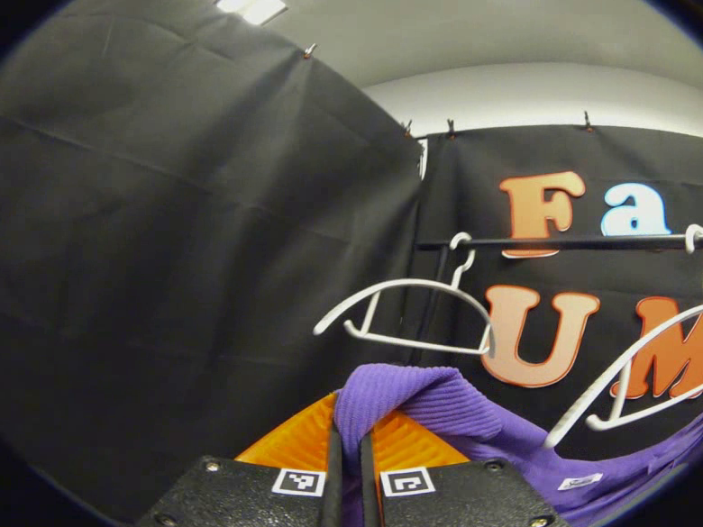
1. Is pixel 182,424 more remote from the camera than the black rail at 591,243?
Yes
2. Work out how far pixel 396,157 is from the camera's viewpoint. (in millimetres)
Approximately 984 mm
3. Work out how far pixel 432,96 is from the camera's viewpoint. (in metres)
Approximately 1.937 m
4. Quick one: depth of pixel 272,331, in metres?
Approximately 0.612 m
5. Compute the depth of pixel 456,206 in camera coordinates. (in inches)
Approximately 36.7 in
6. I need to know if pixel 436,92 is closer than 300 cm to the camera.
Yes
